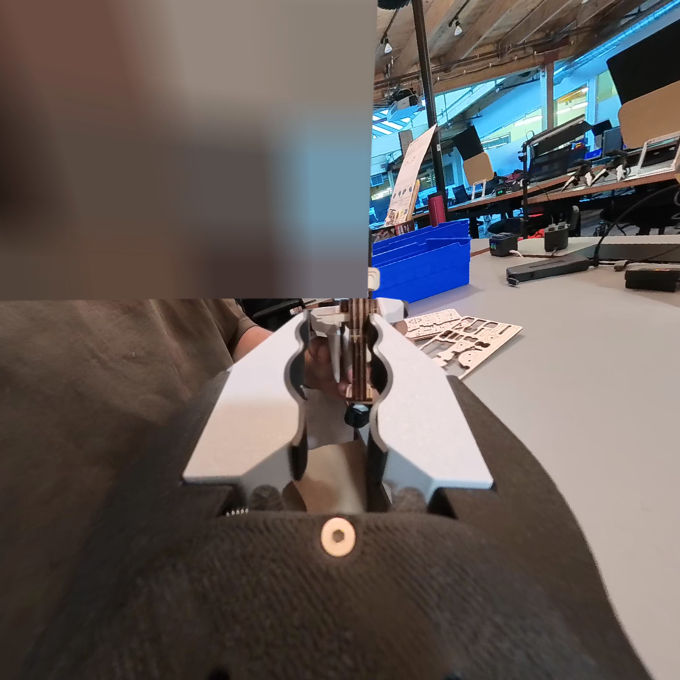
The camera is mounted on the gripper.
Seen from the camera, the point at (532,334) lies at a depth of 39.2 cm.
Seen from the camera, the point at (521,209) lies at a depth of 227.6 cm.
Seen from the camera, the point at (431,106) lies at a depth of 151.9 cm.
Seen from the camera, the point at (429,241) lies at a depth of 80.7 cm.
